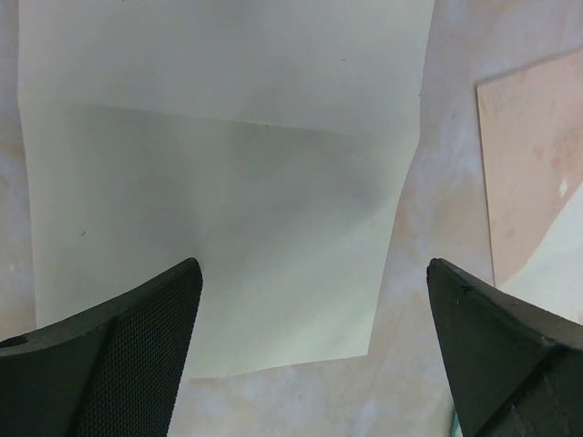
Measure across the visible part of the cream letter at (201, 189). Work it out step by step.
Real size ≈ 14.1 cm
Opposite edges: (29, 189), (401, 189)
Apparent size = 401 - 29 = 372 px
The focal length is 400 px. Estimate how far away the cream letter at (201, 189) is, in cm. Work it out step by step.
Distance = focal length × real size / apparent size = 400 × 14.1 / 372 = 15.2 cm
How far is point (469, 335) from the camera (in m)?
0.109
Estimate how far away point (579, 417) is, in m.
0.064
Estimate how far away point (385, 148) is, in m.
0.170
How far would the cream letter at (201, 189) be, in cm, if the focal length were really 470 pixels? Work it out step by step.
Distance = focal length × real size / apparent size = 470 × 14.1 / 372 = 17.8 cm
